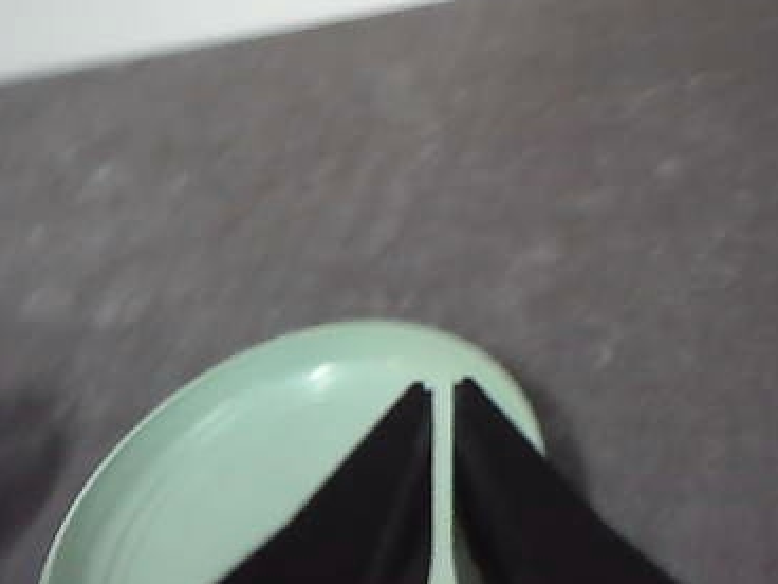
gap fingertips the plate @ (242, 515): 31 centimetres.
